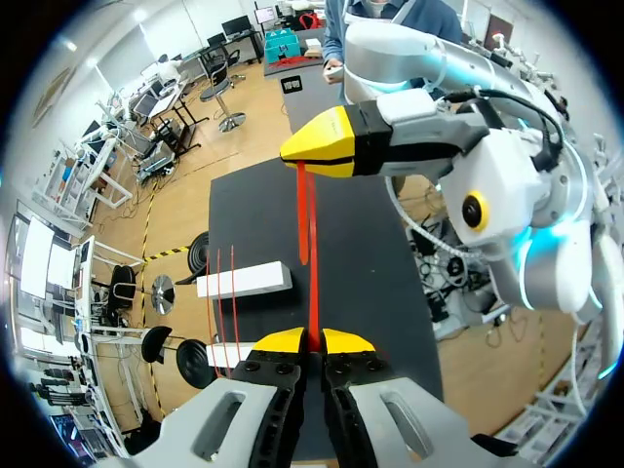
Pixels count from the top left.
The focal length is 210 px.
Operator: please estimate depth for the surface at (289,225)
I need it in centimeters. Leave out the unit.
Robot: 69.5
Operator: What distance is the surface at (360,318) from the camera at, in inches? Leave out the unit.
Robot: 22.6
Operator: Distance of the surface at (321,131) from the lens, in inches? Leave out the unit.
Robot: 4.2
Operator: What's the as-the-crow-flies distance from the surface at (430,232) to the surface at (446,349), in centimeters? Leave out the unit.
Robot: 85.0
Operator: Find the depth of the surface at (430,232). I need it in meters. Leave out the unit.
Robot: 1.241
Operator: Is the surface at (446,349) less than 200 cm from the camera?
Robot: Yes
